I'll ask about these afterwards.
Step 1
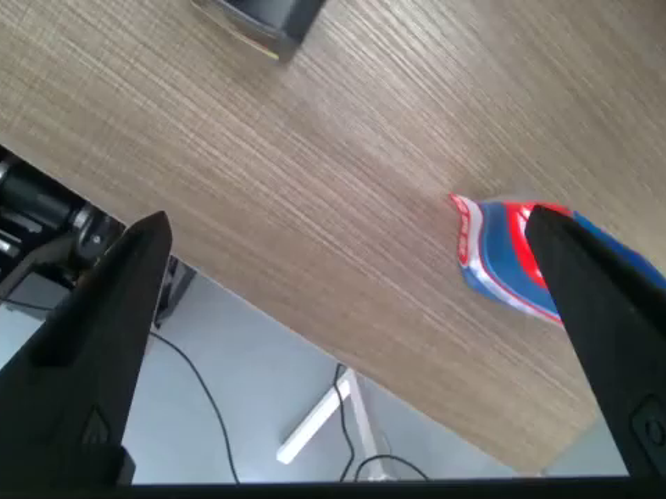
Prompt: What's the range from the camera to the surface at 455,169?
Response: 26.2cm

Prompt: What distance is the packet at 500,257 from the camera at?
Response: 22.5cm

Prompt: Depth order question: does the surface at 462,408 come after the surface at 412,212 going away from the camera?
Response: Yep

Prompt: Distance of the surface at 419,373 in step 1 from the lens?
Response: 30.4cm

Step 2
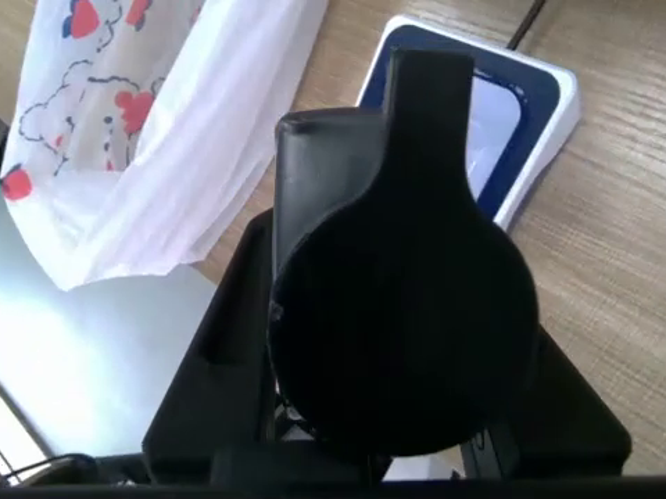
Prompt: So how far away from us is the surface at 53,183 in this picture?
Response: 33.8cm

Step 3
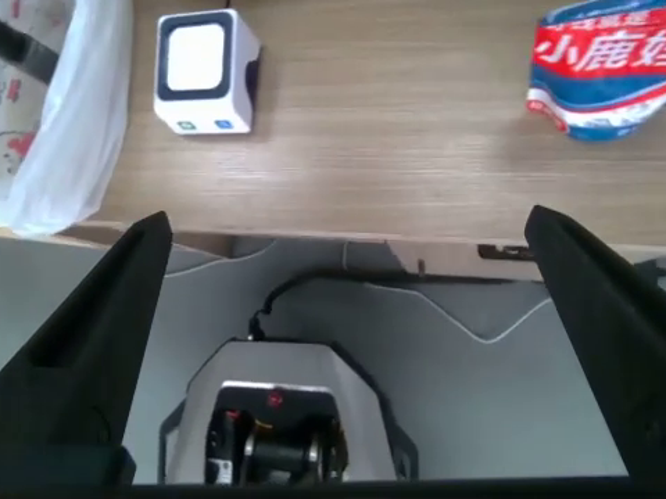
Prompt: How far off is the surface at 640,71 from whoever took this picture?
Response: 34.2cm

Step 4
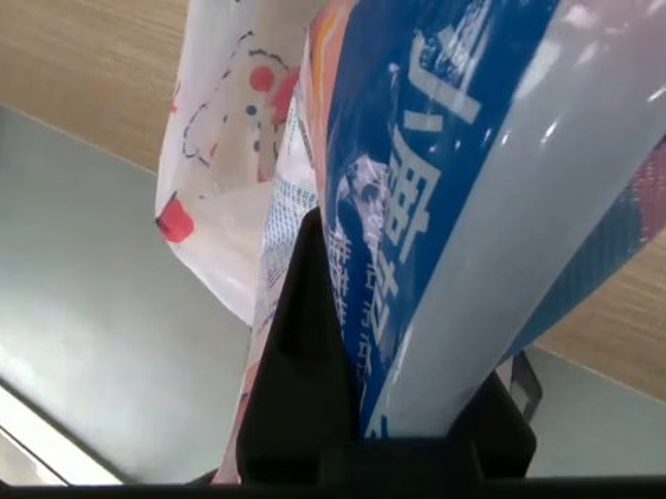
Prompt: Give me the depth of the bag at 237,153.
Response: 25.9cm

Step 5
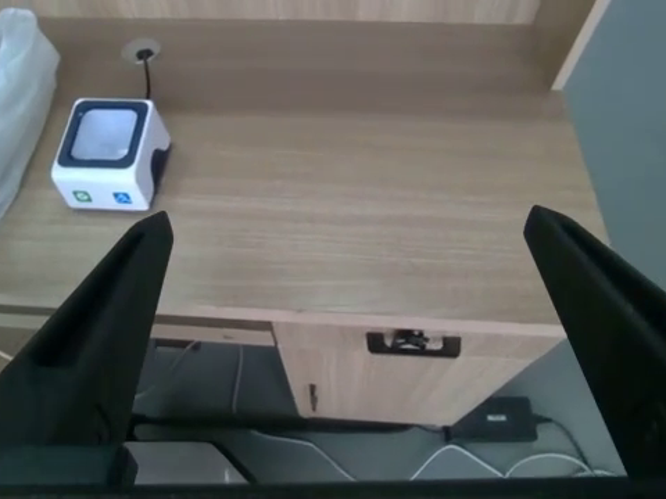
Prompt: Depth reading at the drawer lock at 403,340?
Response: 49.5cm

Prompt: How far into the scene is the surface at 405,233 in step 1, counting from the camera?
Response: 27.1cm

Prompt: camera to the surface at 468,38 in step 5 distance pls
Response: 66.1cm

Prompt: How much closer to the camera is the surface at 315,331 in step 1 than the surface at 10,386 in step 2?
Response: 134.7cm

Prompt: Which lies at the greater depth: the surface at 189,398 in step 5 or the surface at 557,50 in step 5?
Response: The surface at 189,398 in step 5

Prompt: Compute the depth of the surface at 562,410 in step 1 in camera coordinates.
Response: 32.8cm

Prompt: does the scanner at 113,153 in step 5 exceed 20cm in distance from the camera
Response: Yep

